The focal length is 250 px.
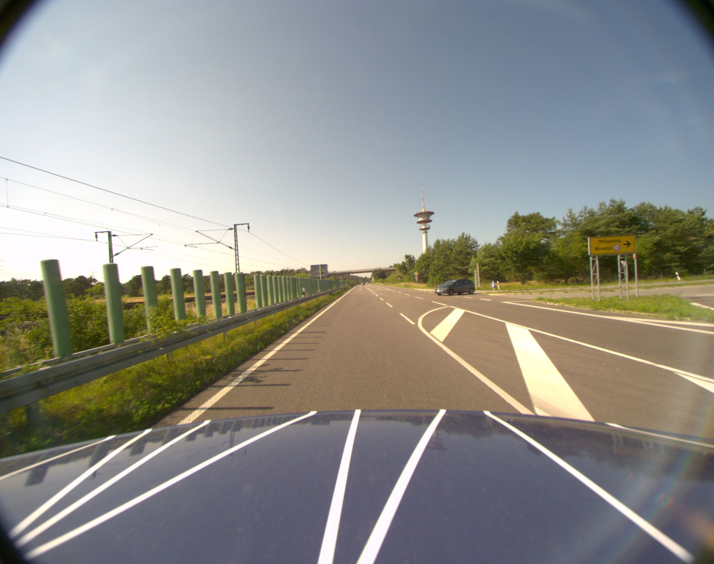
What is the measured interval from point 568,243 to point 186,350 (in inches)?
1769

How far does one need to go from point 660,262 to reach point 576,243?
15789mm

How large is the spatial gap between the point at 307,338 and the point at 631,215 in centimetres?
5266

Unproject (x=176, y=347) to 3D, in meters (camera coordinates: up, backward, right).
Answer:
(-1.11, -4.48, -3.24)

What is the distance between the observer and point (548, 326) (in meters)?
8.36

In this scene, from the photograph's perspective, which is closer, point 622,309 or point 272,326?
point 272,326

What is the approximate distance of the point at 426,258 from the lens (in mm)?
62990

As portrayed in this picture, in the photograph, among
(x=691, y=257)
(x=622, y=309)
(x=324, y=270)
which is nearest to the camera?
(x=622, y=309)

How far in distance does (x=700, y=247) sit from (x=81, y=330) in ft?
210

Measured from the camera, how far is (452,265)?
53668mm

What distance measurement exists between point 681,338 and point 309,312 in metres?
12.9

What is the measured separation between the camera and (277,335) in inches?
305

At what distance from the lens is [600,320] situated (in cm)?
904

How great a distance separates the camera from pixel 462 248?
55.3 meters

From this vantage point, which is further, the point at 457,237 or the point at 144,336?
the point at 457,237

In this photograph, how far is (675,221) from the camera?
1423 inches

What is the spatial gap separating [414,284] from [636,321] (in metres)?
47.6

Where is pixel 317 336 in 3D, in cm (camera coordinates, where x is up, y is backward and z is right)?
(-162, -781, -127)

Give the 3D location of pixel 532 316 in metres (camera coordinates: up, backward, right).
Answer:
(-1.31, -10.54, 7.29)

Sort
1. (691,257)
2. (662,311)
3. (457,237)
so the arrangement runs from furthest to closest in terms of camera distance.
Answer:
(457,237), (691,257), (662,311)

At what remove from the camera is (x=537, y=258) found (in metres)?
33.9

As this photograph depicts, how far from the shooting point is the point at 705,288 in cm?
1905
